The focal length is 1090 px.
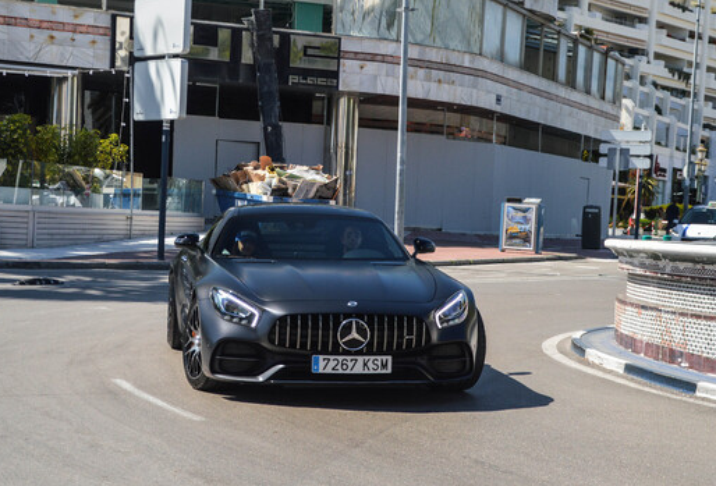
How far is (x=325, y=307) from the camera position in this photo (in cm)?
721

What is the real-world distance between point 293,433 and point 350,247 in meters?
2.46

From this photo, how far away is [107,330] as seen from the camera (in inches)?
439

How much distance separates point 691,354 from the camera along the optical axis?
9452mm

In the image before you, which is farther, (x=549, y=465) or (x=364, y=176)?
(x=364, y=176)

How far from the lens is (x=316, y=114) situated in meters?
37.7

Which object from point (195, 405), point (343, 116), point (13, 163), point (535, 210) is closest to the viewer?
point (195, 405)

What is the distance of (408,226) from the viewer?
127 ft

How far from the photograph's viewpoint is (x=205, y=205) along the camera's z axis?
29.5 metres

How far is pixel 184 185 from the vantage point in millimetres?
27367

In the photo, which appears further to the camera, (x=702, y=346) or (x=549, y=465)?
(x=702, y=346)

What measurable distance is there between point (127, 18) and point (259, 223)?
2646 centimetres

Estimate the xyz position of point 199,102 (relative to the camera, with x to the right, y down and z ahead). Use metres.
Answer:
(-5.34, -4.76, 36.86)

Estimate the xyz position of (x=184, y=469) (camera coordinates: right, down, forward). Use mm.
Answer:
(-888, 1162, 5583)

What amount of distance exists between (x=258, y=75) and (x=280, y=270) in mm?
26958

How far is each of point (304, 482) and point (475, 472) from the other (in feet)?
3.11

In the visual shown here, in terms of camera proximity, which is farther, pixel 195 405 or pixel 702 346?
pixel 702 346

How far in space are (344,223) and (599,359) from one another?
2.98 metres

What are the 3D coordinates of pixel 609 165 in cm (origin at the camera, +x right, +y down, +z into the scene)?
(744, -231, 3215)

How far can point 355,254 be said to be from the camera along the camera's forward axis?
8641 millimetres

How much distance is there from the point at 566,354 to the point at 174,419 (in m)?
5.18

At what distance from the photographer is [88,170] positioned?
24.8 m

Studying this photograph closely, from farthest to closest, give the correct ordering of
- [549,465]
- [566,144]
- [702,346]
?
1. [566,144]
2. [702,346]
3. [549,465]
